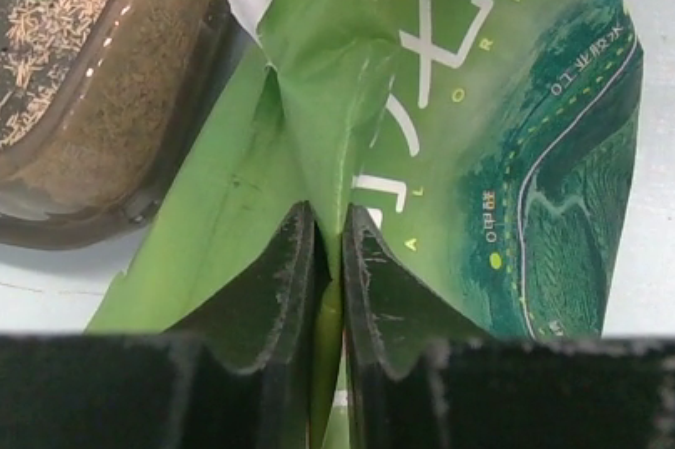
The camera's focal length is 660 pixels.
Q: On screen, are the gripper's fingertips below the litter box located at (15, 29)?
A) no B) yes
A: B
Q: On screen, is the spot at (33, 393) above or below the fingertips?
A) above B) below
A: B
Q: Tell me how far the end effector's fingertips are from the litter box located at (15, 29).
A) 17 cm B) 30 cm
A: B
